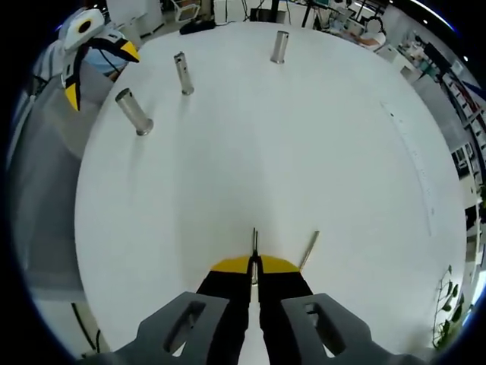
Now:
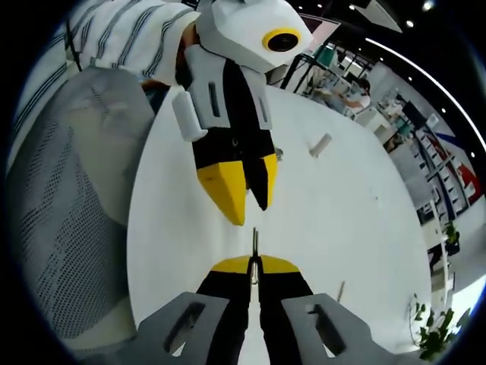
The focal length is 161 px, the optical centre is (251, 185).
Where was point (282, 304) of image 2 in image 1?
on the gripper
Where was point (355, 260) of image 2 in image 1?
[348, 194]
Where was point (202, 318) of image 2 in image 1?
on the gripper
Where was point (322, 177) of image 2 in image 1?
[286, 79]
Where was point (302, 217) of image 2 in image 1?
[234, 122]
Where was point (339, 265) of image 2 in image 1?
[307, 198]
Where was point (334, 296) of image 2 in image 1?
[290, 254]
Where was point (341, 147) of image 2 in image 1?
[331, 57]
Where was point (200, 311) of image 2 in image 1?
on the gripper
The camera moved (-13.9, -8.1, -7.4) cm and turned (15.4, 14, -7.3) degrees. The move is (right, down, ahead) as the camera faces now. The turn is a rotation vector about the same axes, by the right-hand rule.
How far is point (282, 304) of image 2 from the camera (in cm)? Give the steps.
In image 1: it moves with the camera, so can't triangulate
Estimated depth ≈ 5.3 cm
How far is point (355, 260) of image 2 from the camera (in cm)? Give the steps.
In image 1: (348, 194)
Lens distortion: too large to triangulate
Estimated depth ≈ 23.8 cm
